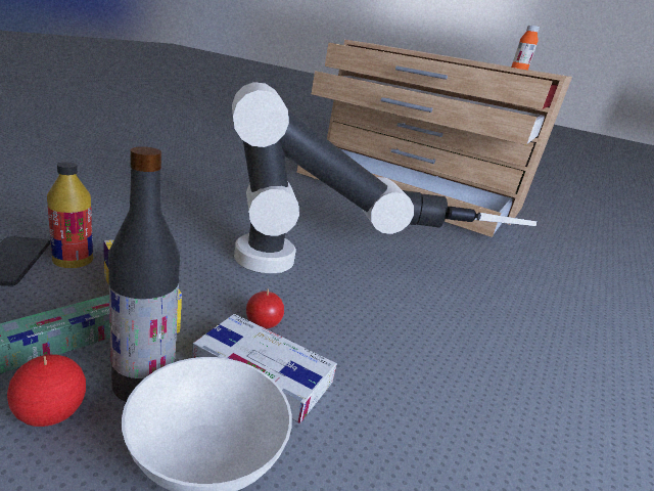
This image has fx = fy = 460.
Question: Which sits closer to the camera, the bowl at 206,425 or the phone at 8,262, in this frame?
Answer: The bowl

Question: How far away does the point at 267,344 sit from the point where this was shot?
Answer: Approx. 63.5 centimeters

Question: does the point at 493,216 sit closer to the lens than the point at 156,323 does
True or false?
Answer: False

